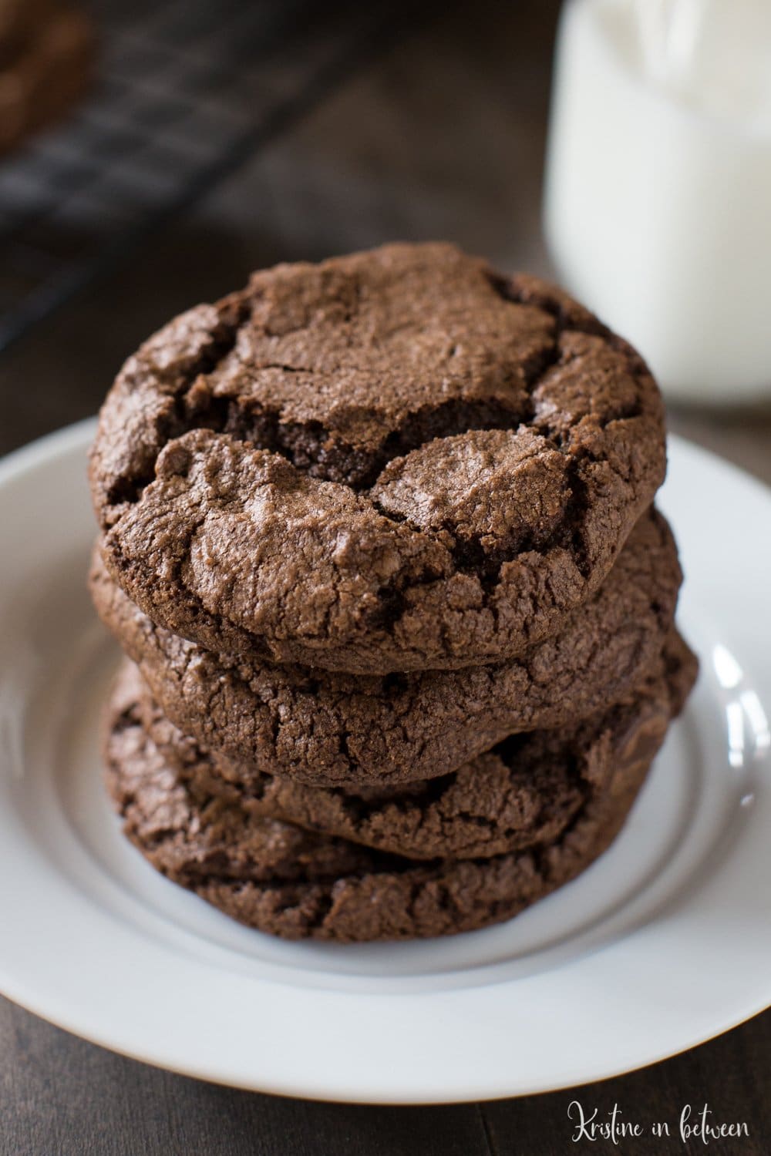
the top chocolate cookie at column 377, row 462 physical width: 8.4 centimetres
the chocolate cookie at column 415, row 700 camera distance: 25.2 centimetres
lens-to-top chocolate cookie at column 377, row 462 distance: 25.5 centimetres
